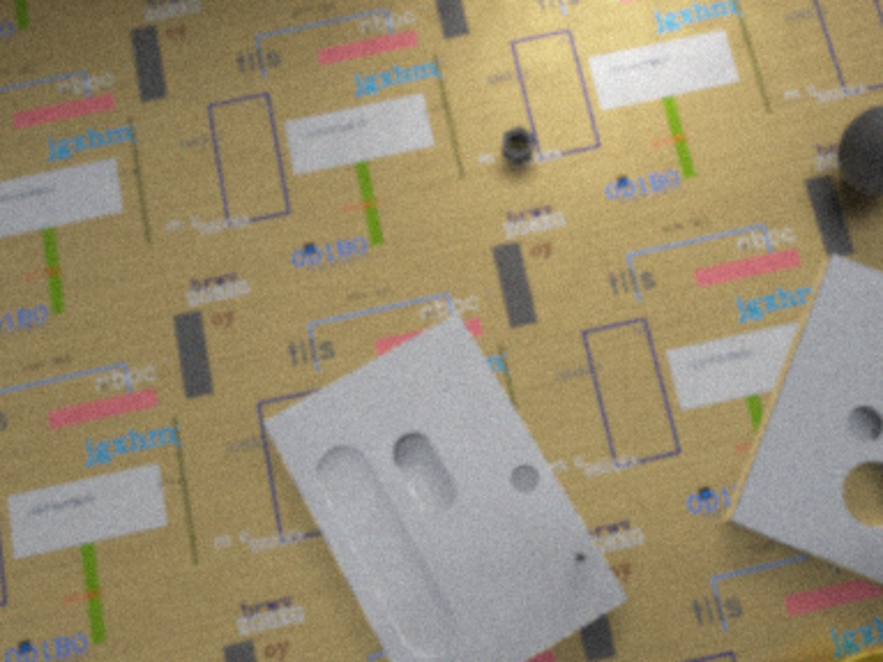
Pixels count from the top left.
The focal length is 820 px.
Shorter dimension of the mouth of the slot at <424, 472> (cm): 2.0 cm
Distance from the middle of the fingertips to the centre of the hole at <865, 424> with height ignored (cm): 18.9 cm
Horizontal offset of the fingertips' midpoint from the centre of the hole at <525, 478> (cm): 5.9 cm
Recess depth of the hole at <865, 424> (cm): 1.1 cm
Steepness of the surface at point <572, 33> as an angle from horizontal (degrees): 0 deg
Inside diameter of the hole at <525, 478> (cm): 1.4 cm
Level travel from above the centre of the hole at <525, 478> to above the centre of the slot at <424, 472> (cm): 4.8 cm
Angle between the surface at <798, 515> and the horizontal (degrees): 0 deg
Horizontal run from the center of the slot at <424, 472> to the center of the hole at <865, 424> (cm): 21.0 cm
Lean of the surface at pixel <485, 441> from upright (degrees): 90 deg
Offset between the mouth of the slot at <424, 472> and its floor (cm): 1.2 cm
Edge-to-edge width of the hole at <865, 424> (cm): 1.8 cm
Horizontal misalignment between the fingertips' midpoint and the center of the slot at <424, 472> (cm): 7.3 cm
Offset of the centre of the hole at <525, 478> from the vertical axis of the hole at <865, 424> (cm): 16.4 cm
